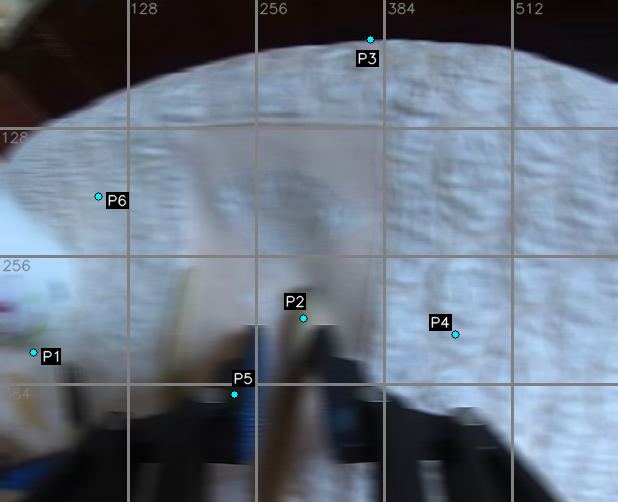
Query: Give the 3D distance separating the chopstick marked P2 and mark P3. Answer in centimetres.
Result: 70.0 centimetres
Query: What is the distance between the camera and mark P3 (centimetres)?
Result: 58.0 centimetres
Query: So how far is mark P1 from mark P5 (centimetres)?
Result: 19.8 centimetres
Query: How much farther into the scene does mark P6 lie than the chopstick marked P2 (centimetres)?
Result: 4.9 centimetres
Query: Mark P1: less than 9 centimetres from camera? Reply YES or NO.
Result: NO
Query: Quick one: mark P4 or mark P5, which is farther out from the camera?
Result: Mark P4
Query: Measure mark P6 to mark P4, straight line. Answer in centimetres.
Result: 21.8 centimetres
